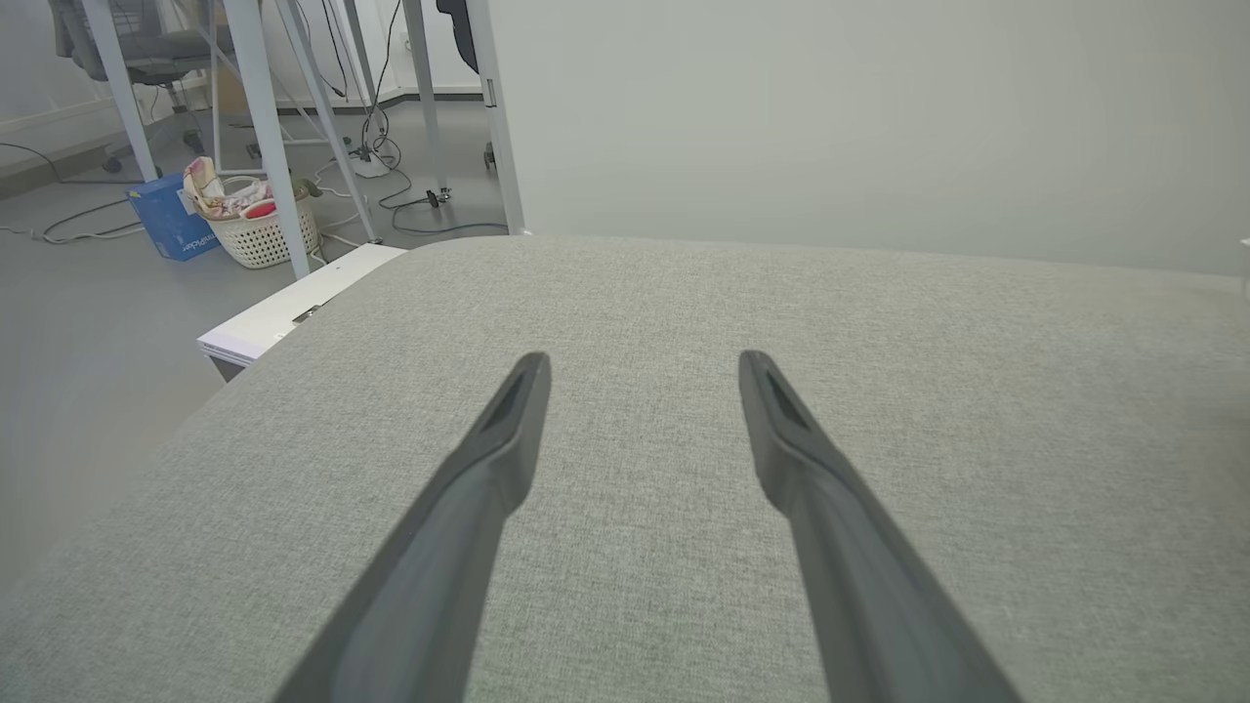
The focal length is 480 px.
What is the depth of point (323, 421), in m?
0.263
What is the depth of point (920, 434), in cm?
22.7
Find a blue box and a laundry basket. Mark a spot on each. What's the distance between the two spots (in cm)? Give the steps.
Blue box: at (166, 215), depth ≈ 119.9 cm
Laundry basket: at (259, 227), depth ≈ 116.3 cm
Difference in the image plane ≈ 29.2 cm
Depth difference = 119.9 - 116.3 = 3.6 cm
Distance = sqrt(difference in the image plane^2 + depth difference^2) = sqrt(29.2^2 + 3.6^2) = 29.4 cm
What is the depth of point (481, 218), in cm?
146.0
